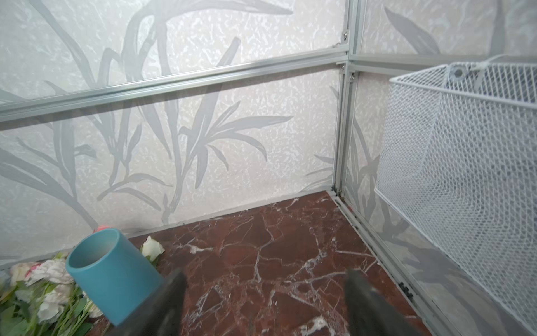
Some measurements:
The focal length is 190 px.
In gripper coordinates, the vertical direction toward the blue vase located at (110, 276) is down.
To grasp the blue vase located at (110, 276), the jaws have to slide left.
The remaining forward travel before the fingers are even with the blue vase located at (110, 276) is 12.1 cm.
